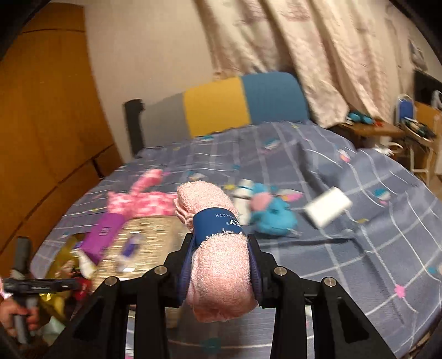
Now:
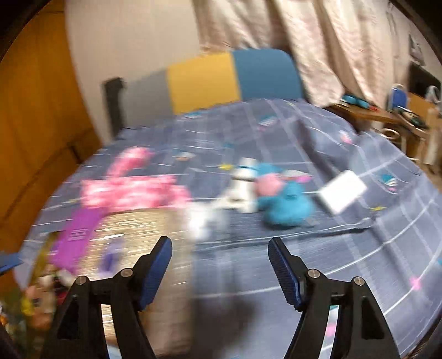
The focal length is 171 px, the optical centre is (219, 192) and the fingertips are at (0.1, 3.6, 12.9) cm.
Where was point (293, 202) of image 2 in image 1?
[276, 215]
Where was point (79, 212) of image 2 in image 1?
[104, 218]
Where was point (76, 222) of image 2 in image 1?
[101, 226]
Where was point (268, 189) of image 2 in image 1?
[259, 205]
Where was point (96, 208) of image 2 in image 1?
[118, 215]
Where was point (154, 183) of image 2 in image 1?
[168, 198]
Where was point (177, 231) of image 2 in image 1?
[184, 233]
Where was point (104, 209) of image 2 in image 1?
[125, 216]
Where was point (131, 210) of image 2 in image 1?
[148, 216]
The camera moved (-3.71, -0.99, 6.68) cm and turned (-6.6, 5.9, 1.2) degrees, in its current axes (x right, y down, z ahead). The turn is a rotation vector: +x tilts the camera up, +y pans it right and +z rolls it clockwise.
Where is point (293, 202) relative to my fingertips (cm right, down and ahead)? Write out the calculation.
In image 1: (276, 215)
Lens distortion: too large to triangulate
Estimated depth ≈ 22.9 cm
Right of the camera ≈ 10.8 cm
Down from the camera ≈ 1.4 cm
From the fingertips = (right, down, depth) - fingertips = (10.8, 1.4, 22.9) - (0.1, 3.6, 12.9) = (10.7, -2.2, 10.0) cm
If I closed now, would that point be between the fingertips? no
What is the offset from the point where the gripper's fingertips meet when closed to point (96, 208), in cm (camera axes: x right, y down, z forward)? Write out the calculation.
In image 1: (118, 215)
Lens distortion: too large to triangulate
Estimated depth ≈ 19.9 cm
Right of the camera ≈ -17.8 cm
Down from the camera ≈ 2.2 cm
From the fingertips = (right, down, depth) - fingertips = (-17.8, 2.2, 19.9) - (0.1, 3.6, 12.9) = (-17.9, -1.4, 7.0) cm
If I closed now, would that point be between the fingertips? no
